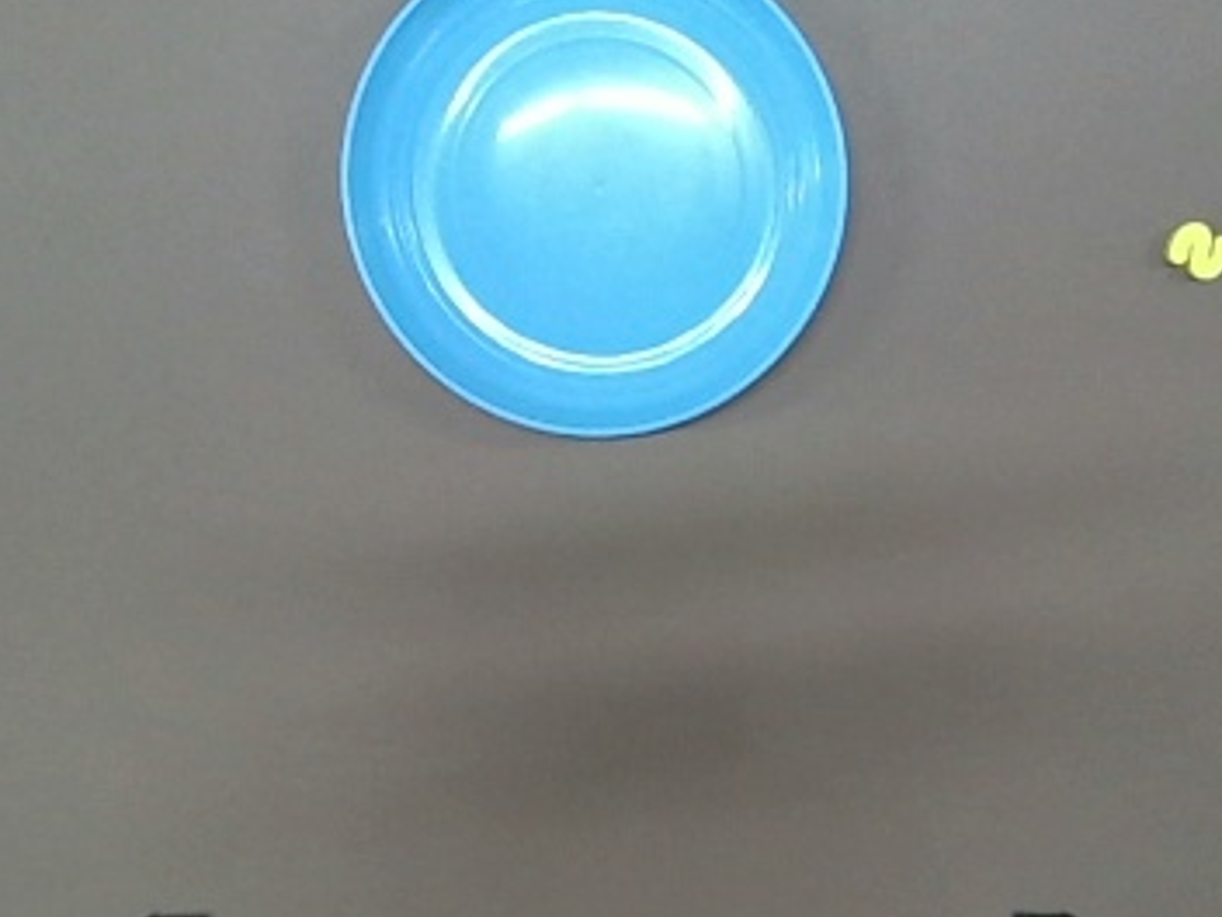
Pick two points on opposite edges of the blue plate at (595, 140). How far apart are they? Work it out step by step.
Real size ≈ 19.8 cm
Edges: (341, 180), (845, 180)
Size in pixels = 845 − 341 = 504 px
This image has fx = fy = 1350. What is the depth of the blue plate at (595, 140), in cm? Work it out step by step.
Distance = focal length × real size ÷ size in pixels = 1350 × 19.8 ÷ 504 = 53.0 cm
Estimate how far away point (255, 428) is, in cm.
56.6
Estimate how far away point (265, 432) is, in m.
0.57
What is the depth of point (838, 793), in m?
0.59
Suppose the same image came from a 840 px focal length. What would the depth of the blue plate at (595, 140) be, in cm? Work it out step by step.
Distance = focal length × real size ÷ size in pixels = 840 × 19.8 ÷ 504 = 33.0 cm
